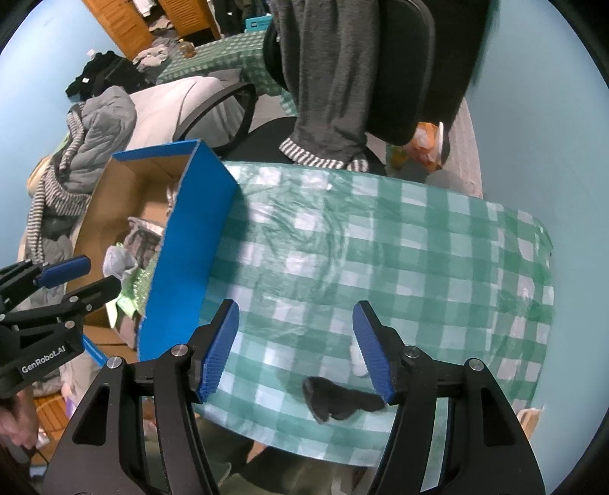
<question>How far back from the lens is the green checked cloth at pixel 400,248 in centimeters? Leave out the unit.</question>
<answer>26.9</answer>
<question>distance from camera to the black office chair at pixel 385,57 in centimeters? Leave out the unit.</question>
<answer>32.0</answer>
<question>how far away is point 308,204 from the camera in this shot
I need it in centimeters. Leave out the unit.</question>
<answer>30.9</answer>
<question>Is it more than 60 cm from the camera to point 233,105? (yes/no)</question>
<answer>yes</answer>
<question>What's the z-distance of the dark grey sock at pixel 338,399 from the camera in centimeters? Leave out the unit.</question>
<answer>20.6</answer>
